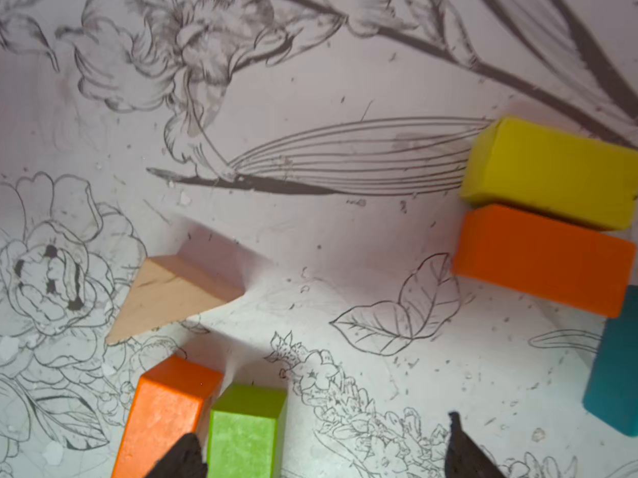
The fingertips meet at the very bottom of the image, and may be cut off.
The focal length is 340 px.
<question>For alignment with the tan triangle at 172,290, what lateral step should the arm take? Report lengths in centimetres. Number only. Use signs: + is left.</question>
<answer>6.4</answer>
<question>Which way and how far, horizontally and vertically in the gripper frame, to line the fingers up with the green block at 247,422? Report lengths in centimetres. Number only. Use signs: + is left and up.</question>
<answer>(3.2, -3.5)</answer>
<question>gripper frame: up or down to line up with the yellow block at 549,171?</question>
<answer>up</answer>
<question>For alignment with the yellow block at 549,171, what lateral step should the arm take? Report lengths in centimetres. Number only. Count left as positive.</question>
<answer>-9.2</answer>
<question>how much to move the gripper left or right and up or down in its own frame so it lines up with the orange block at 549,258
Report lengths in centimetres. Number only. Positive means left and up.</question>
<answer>(-9.2, 2.5)</answer>
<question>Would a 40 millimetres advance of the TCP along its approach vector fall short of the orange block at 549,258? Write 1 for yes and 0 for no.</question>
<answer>1</answer>
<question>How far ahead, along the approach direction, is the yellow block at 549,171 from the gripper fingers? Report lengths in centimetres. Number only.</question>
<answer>7.8</answer>
